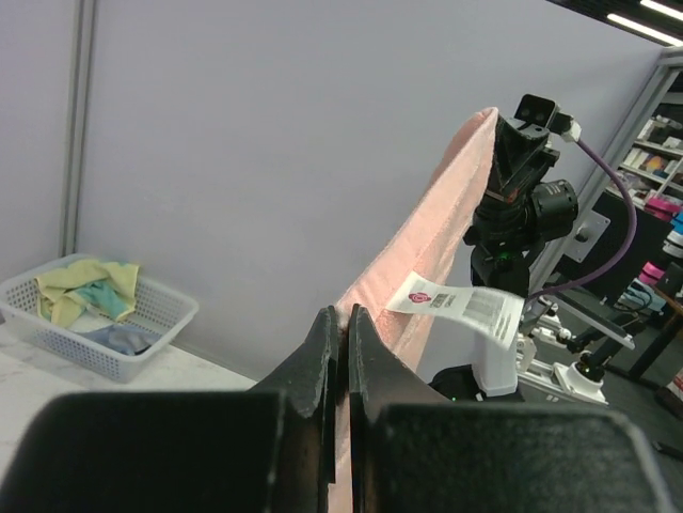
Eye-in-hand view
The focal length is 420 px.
<question>Compare the depth of the spot at 656,336 and the spot at 193,363. Which is farther? Answer in a sentence.</question>
<answer>Ranking the spot at 656,336 and the spot at 193,363 by depth, the farther comes out as the spot at 656,336.</answer>
<question>Compare the depth of the spot at 580,43 and the spot at 112,106. Which is farther? Answer in a sentence.</question>
<answer>Ranking the spot at 580,43 and the spot at 112,106 by depth, the farther comes out as the spot at 112,106.</answer>
<question>Guess how far the spot at 6,285 is from the lens. Give it in centimeters. Answer in a sentence.</question>
<answer>In camera coordinates, the spot at 6,285 has a depth of 85.0 centimeters.</answer>
<question>How much distance separates the camera from the spot at 50,56 (centimeters)? Answer in a sentence.</question>
<answer>The spot at 50,56 appears at a camera distance of 78.9 centimeters.</answer>
<question>What's the distance to the spot at 222,211 from the camera position (centimeters)? Answer in a sentence.</question>
<answer>The spot at 222,211 appears at a camera distance of 93.8 centimeters.</answer>
